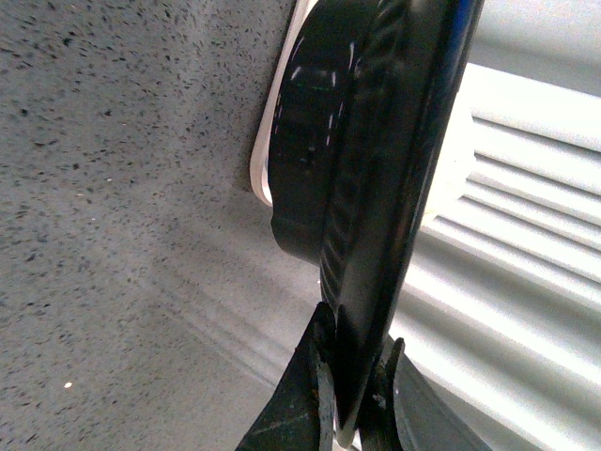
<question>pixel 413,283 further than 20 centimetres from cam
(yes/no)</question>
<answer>Yes.</answer>
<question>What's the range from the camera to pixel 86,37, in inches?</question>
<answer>5.1 inches.</answer>
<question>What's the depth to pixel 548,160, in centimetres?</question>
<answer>39.6 centimetres.</answer>
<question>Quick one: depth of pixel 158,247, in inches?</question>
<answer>8.0 inches.</answer>
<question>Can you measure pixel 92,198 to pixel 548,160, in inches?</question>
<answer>16.9 inches.</answer>
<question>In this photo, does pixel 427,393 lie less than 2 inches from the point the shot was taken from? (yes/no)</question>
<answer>No.</answer>
